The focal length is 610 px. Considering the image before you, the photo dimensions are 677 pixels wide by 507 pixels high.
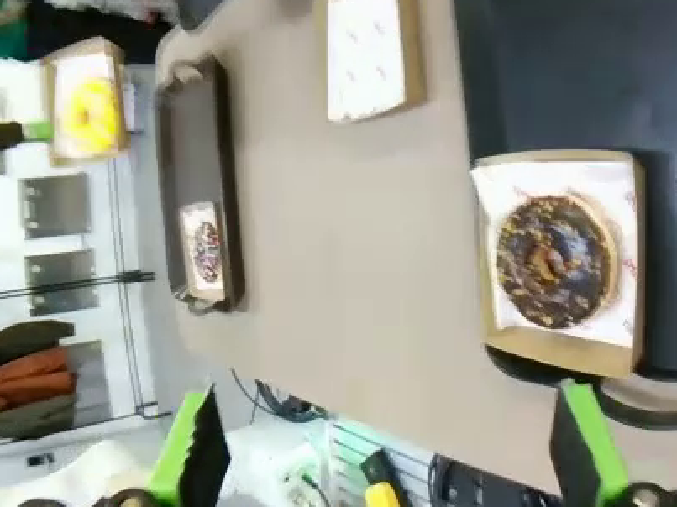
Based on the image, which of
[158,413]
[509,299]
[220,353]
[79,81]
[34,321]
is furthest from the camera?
[158,413]

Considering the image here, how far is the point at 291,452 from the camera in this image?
1.026 meters

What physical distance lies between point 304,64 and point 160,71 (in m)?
0.542

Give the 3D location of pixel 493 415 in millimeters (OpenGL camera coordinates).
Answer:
(135, -144, -513)

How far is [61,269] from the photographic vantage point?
4042 millimetres

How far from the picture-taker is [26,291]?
386.2 cm

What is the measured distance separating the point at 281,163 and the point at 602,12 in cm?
46.7

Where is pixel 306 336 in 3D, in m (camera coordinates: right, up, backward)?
(-0.040, -0.104, -0.756)

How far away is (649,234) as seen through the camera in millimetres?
365

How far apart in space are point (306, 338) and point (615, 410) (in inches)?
17.67

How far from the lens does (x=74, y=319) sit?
407.8 cm

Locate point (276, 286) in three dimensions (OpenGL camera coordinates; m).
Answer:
(-0.083, -0.044, -0.806)

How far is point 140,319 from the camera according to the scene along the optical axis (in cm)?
436.0

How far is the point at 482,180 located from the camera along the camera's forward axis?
436 mm

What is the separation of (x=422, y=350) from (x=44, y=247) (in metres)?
4.037

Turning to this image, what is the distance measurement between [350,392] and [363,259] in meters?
0.163

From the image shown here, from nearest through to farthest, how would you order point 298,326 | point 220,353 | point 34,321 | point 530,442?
point 530,442
point 298,326
point 220,353
point 34,321

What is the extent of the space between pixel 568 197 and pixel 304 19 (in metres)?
0.427

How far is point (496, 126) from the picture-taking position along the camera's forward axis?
0.455m

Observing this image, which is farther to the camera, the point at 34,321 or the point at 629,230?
the point at 34,321

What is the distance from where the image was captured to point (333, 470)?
1.016 m

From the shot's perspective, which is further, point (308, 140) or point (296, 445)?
point (296, 445)
